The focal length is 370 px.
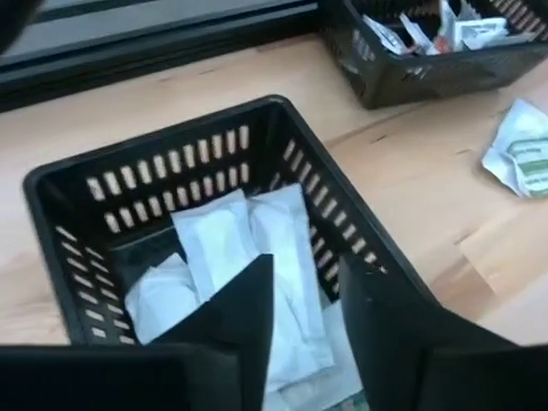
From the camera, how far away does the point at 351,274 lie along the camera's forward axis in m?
0.092

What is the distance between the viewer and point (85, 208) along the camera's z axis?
15.5 cm

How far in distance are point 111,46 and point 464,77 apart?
22.7cm

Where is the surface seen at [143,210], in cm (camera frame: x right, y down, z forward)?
(-6.2, 0.2, 17.5)

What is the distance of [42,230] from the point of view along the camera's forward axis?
0.126 metres

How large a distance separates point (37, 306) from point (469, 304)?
0.689 feet

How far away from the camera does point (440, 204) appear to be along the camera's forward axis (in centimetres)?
22.2

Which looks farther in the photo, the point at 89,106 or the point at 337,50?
the point at 337,50

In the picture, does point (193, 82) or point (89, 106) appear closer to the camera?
point (89, 106)

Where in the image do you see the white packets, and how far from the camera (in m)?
(240, 241), 0.168 m

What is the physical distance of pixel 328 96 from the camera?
255 mm

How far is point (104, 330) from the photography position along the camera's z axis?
0.128 meters

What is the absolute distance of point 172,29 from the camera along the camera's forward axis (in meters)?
0.242

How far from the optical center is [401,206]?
0.218 meters

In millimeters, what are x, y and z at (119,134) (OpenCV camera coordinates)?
(-90, -42, 216)

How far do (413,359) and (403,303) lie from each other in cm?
1.3

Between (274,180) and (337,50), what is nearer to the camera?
(274,180)

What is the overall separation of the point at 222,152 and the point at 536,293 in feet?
0.609
